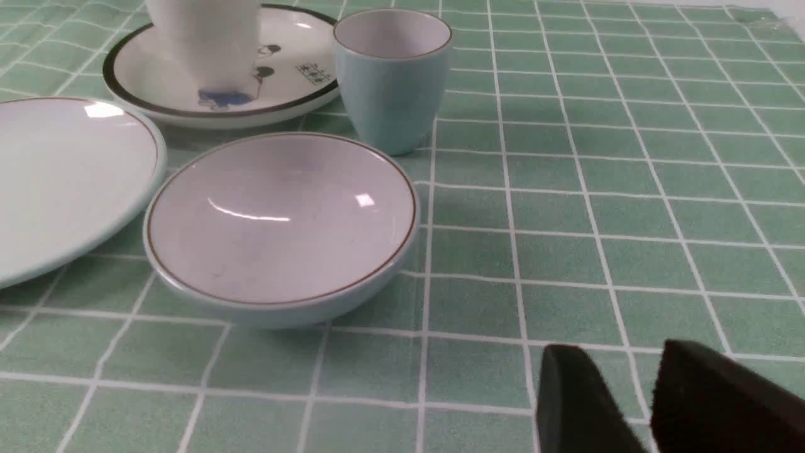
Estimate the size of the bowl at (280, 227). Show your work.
True size ≈ 12.6 cm
Edges: (143, 230), (417, 230)
Size in the image = 417 - 143 = 274 px
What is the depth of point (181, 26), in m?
0.376
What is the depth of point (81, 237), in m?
0.300
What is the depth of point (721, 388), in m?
0.094
